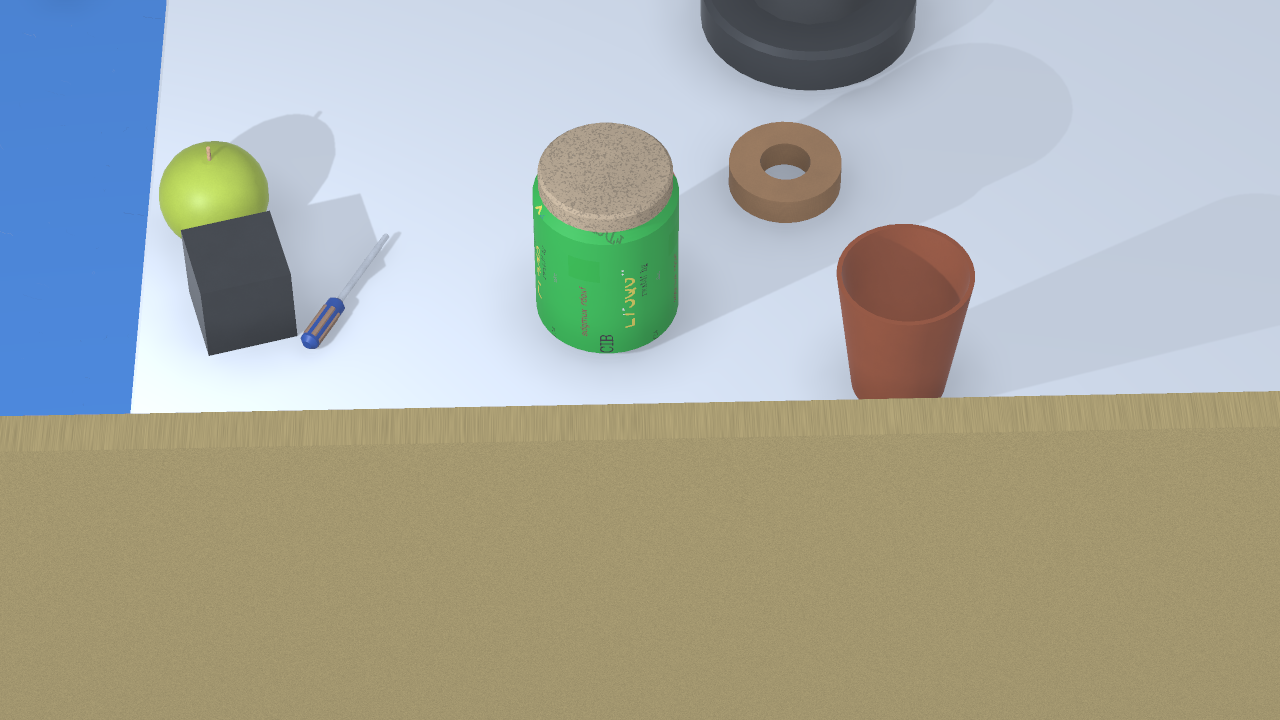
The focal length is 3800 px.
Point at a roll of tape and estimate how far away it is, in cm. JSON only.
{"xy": [782, 193], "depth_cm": 238.2}
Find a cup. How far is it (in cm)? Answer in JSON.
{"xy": [903, 309], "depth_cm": 229.8}
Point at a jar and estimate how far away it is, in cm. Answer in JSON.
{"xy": [606, 238], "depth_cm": 223.9}
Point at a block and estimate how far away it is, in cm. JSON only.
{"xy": [239, 283], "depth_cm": 228.3}
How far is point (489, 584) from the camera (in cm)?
169.1
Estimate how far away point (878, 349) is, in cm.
223.2
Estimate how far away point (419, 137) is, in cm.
244.3
